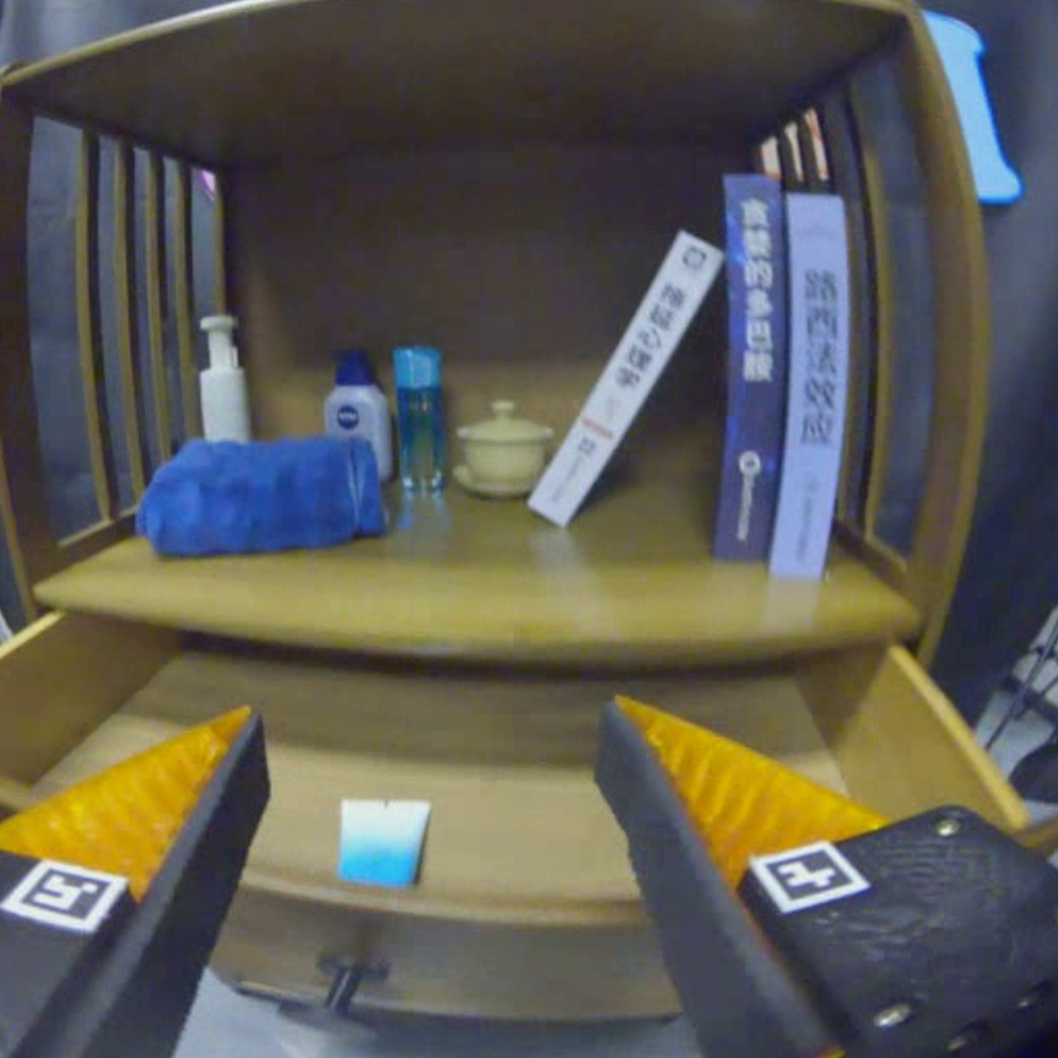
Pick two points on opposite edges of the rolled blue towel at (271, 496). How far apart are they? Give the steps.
Real size: about 16.7 cm
Edge pixels: (140, 501), (382, 492)
Size in pixels = sqrt((382 - 140)^2 + (501 - 492)^2) = 242 px
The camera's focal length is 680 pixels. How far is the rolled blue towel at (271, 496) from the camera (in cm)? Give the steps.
Distance from the camera = focal length * real size / size in pixels = 680 * 16.7 / 242 = 46.9 cm
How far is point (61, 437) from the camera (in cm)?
71.5
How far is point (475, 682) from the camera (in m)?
0.453
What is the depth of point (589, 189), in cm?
57.4
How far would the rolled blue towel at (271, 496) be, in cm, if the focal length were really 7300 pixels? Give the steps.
Distance from the camera = focal length * real size / size in pixels = 7300 * 16.7 / 242 = 503.8 cm
